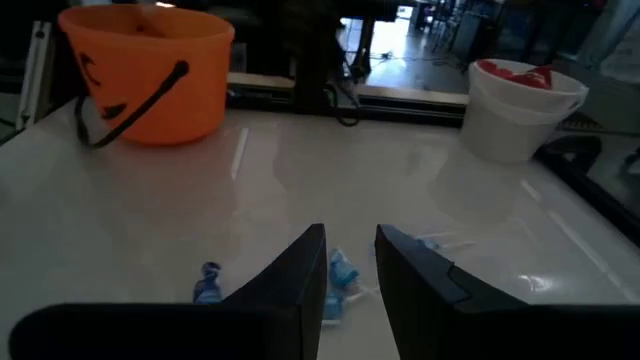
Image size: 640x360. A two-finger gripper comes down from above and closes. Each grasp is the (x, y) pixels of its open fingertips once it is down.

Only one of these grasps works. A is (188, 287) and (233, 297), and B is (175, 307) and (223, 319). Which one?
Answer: A

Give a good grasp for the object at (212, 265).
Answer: [[183, 287], [237, 291]]

